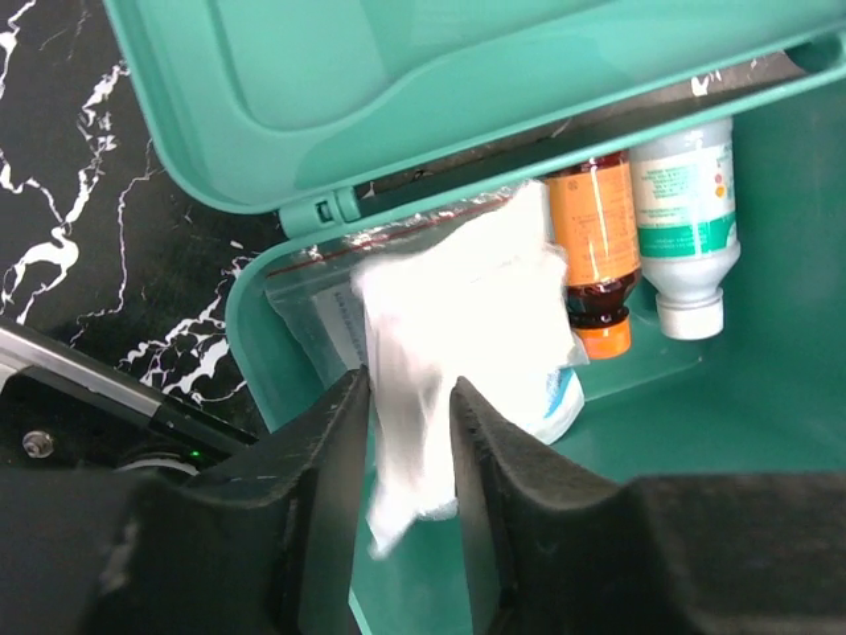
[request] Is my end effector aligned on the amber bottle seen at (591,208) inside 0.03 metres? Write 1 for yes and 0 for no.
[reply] 0
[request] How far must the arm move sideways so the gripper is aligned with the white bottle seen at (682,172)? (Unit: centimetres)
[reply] right: 11.4 centimetres
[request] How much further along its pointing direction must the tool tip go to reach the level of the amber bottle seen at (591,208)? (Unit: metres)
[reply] approx. 0.097 metres
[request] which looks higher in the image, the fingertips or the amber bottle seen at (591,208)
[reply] the amber bottle seen at (591,208)
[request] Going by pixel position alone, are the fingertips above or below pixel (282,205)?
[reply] below
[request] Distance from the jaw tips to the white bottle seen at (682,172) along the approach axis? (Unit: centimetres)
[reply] approx. 10.6 centimetres
